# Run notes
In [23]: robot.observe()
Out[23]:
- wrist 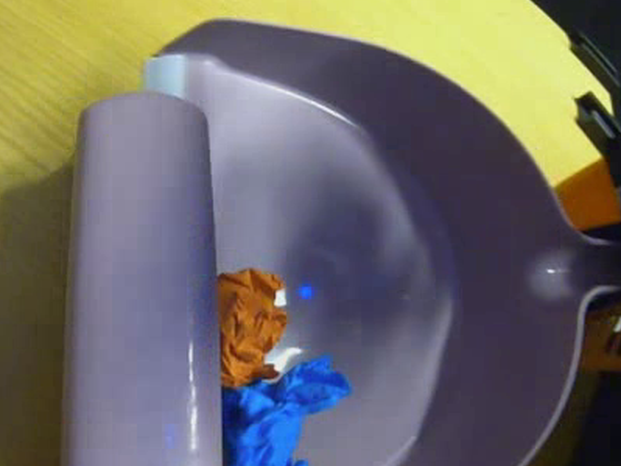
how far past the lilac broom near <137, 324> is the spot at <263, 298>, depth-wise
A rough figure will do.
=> Approximately 4 cm.
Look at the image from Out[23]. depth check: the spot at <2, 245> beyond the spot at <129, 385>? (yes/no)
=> Yes.
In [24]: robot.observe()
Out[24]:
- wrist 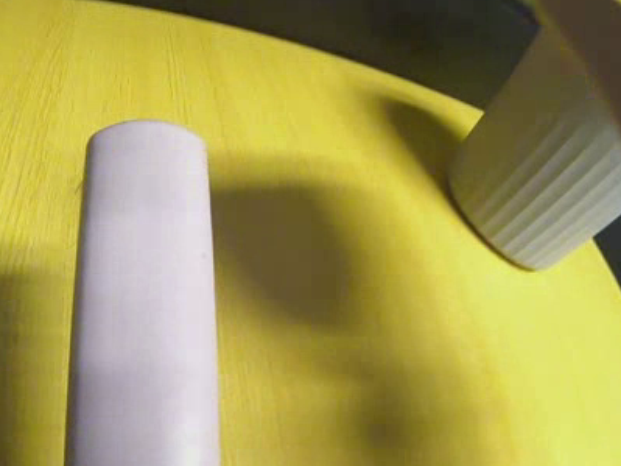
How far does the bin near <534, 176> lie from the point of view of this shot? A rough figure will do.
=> Approximately 48 cm.
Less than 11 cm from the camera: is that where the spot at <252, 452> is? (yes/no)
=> No.
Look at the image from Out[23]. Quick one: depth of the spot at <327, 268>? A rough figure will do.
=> Approximately 18 cm.
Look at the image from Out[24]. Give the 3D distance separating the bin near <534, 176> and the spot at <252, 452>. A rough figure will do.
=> Approximately 41 cm.
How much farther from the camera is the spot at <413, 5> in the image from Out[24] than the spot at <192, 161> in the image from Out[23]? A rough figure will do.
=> 50 cm.
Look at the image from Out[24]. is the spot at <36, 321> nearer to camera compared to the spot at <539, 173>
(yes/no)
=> Yes.
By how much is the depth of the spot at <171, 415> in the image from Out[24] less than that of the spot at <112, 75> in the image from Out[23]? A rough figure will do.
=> 7 cm.
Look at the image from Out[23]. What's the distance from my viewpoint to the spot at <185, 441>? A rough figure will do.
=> Approximately 10 cm.
